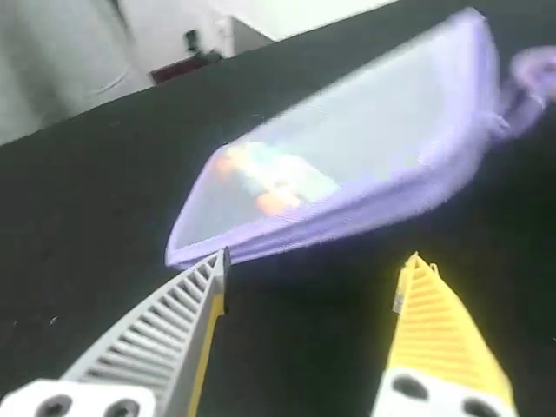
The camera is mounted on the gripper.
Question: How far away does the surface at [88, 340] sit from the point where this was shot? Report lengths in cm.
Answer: 26.8 cm

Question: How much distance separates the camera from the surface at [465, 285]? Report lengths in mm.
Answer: 271 mm

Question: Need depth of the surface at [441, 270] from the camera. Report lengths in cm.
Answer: 28.0 cm

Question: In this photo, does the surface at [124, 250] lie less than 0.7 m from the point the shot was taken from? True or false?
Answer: True

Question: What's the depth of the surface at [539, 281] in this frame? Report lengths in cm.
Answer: 26.8 cm

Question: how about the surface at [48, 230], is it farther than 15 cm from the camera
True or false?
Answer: True

